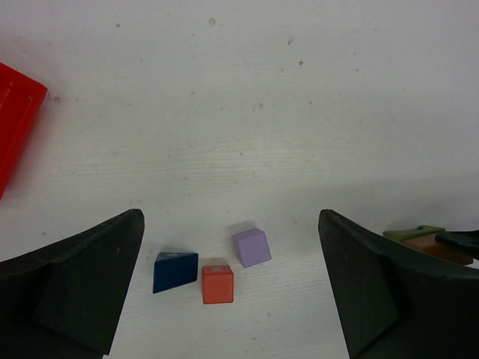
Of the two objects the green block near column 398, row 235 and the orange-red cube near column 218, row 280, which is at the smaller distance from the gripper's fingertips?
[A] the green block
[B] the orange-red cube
[B] the orange-red cube
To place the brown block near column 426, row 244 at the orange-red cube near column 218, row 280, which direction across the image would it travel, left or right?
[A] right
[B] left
[B] left
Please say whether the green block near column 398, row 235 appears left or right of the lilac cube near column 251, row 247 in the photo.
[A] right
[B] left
[A] right
